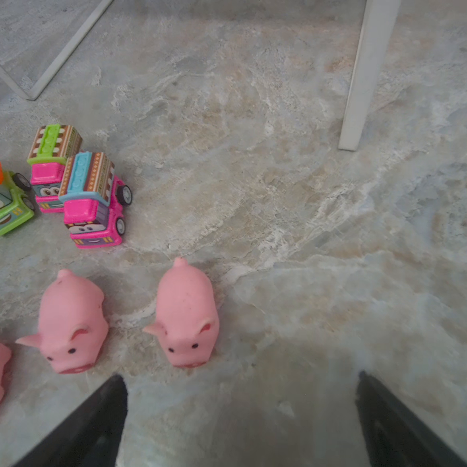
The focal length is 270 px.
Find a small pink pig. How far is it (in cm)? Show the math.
Pixel: (72, 326)
Opposite edges: (40, 307), (102, 343)
Size in pixels = sqrt((102 - 40)^2 + (343 - 307)^2) = 72 px
Actual size: about 3.6 cm
Distance = focal length * actual size / size in pixels = 270 * 3.6 / 72 = 13.5 cm
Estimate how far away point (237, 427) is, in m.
0.13
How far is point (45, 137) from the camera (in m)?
0.18
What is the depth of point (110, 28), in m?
0.28
